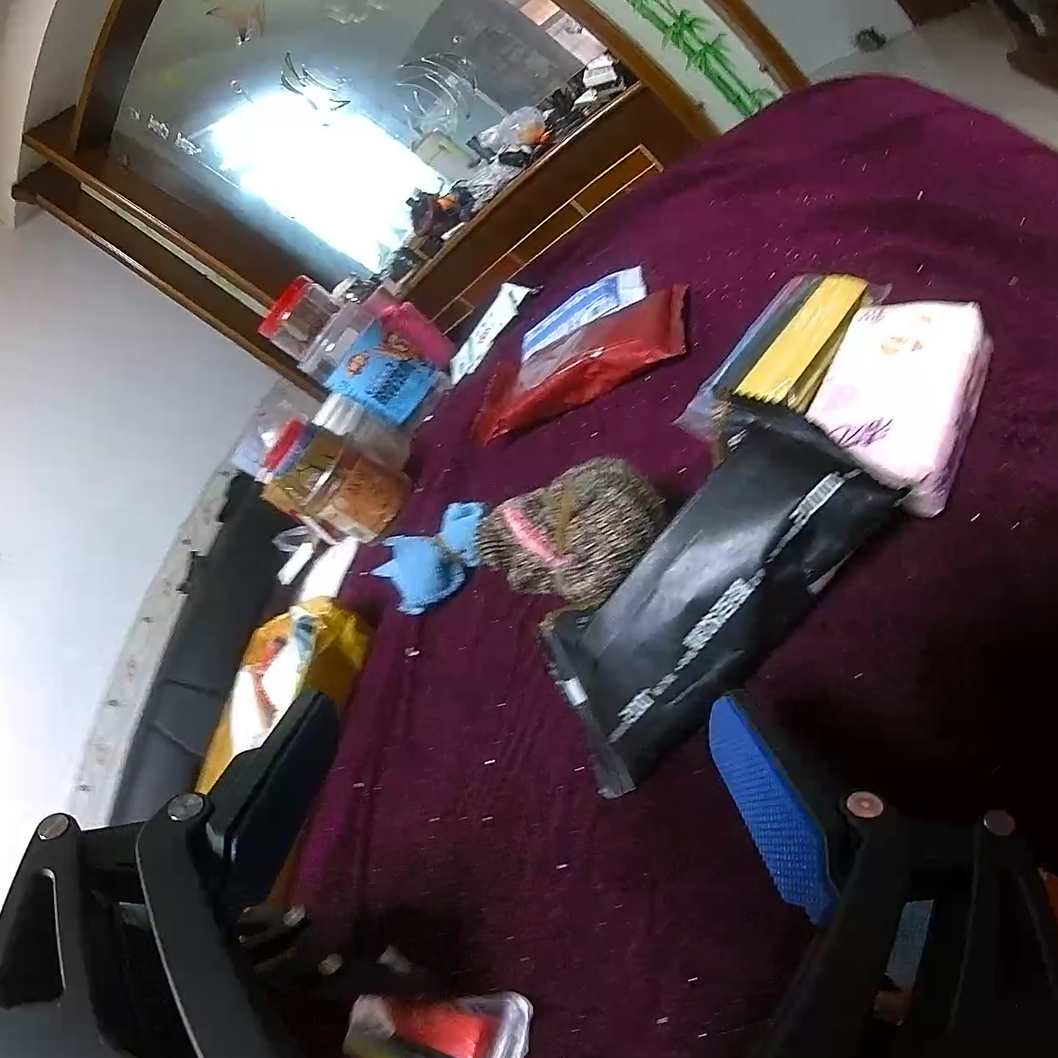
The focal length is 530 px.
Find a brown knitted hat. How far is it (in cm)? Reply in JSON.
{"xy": [579, 531], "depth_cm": 19.3}
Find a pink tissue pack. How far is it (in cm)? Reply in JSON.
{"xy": [913, 394], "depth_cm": 12.2}
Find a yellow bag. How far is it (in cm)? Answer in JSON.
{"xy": [297, 659], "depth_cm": 36.4}
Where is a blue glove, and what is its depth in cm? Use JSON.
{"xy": [434, 565], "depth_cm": 30.3}
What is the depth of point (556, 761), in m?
0.19
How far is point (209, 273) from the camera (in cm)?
136.8
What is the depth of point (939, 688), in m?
0.10
